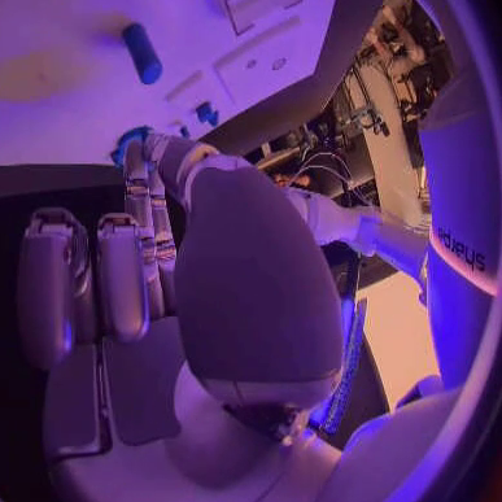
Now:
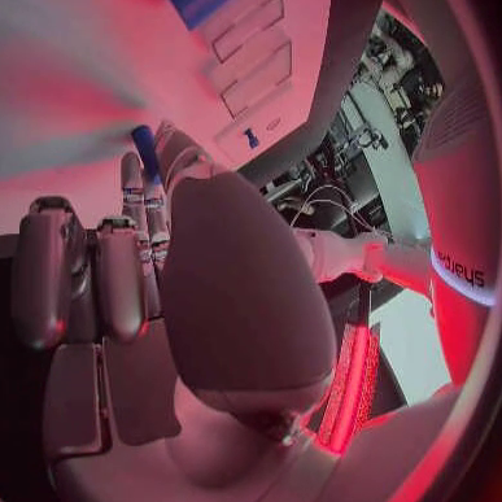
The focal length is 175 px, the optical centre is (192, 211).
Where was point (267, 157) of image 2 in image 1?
[269, 106]
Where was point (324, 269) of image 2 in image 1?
[317, 232]
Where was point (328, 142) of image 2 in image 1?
[331, 110]
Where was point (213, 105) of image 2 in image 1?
[217, 22]
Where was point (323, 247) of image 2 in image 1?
[317, 210]
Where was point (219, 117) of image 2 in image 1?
[223, 37]
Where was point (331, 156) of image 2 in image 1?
[333, 126]
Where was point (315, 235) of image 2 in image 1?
[311, 197]
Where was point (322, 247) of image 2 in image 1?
[316, 210]
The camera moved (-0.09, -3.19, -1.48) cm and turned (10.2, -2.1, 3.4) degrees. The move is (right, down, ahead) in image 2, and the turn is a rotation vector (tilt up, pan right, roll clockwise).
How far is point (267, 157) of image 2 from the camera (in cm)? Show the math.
Same point in image 1: (269, 106)
Lens distortion: too large to triangulate
Depth by eye ≈ 38.9 cm
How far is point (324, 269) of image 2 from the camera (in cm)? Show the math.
Same point in image 1: (317, 232)
Lens distortion: too large to triangulate
Depth by eye ≈ 36.6 cm
